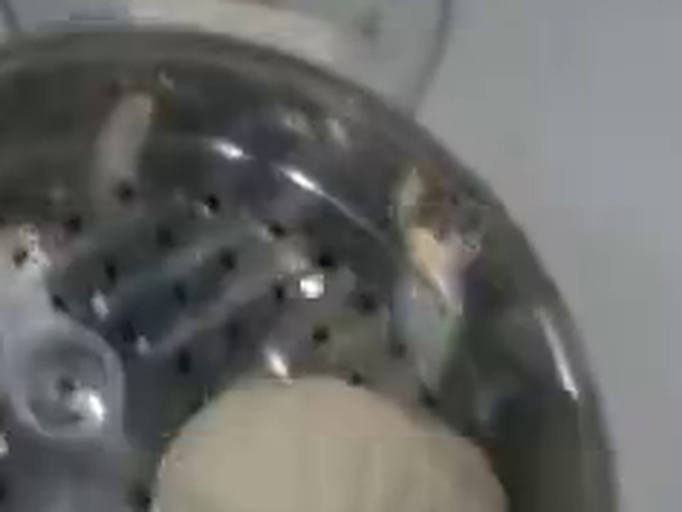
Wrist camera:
In camera coordinates, the spot at (463, 221) has a depth of 33.1 cm.
Straight-line distance, the spot at (316, 302) to the spot at (452, 1): 30.7 cm.
As the crow flies, the spot at (463, 221) to the spot at (56, 192) is 15.7 cm.
For the spot at (56, 192) versus the spot at (648, 331), the deeper object is the spot at (648, 331).
